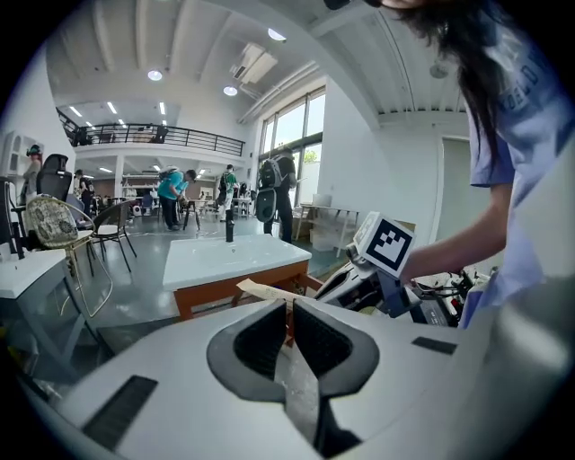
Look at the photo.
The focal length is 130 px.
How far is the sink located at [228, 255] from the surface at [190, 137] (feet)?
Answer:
21.2 ft.
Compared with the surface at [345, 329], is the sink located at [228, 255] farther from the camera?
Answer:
Yes.
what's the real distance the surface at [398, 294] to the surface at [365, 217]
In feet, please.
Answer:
8.0 ft.
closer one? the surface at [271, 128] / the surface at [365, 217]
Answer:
The surface at [365, 217].
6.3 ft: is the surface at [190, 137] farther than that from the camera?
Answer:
Yes.
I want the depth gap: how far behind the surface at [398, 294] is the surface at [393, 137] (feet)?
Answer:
5.0 ft.
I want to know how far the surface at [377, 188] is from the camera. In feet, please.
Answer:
6.6 ft.
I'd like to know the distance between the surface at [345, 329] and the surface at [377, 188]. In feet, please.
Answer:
8.5 ft.
